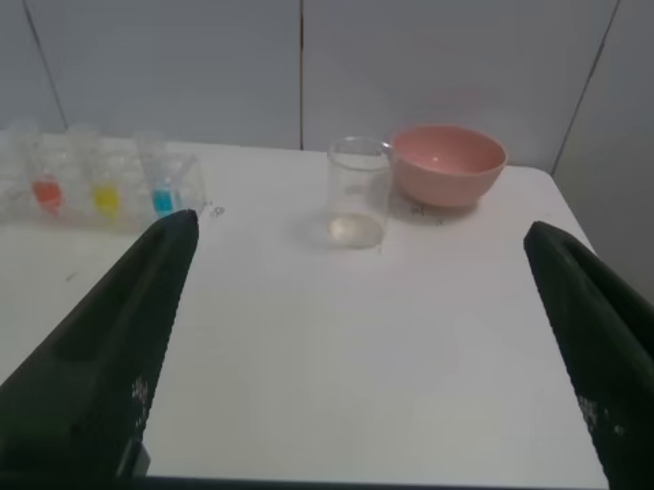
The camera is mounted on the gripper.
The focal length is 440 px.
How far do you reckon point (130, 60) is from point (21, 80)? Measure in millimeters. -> Roughly 190 mm
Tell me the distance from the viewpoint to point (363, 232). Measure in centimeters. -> Roughly 50.6 cm
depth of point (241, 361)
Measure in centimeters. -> Roughly 38.8 cm
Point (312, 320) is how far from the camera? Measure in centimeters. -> Roughly 42.6 cm
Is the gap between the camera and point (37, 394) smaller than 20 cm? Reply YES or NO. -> YES
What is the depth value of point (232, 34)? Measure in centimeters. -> Roughly 61.5 cm
